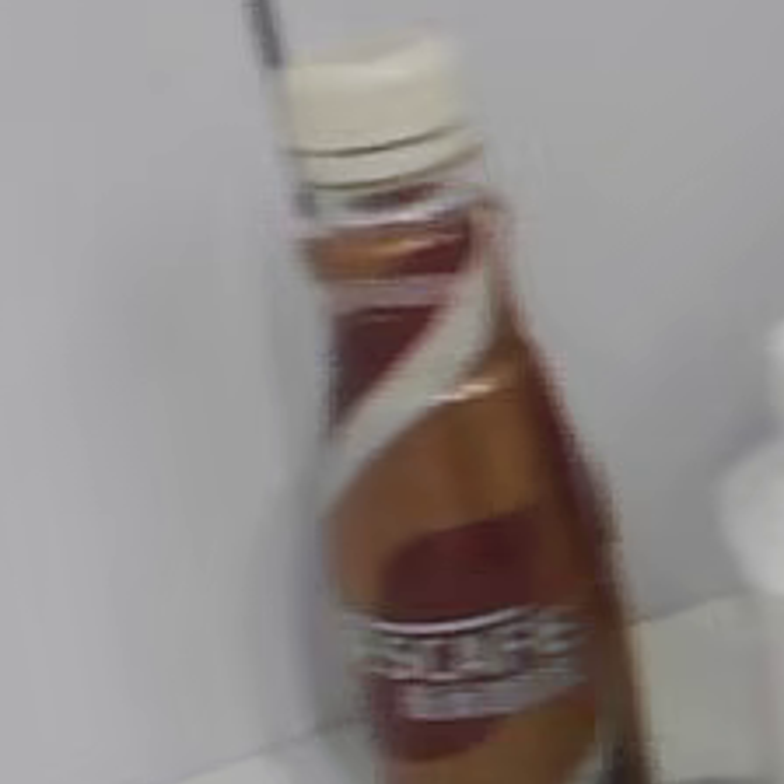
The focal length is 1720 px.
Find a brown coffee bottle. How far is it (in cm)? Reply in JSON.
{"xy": [467, 519], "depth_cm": 31.0}
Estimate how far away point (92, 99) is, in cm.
34.1
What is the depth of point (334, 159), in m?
0.290
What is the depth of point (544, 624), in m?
0.319
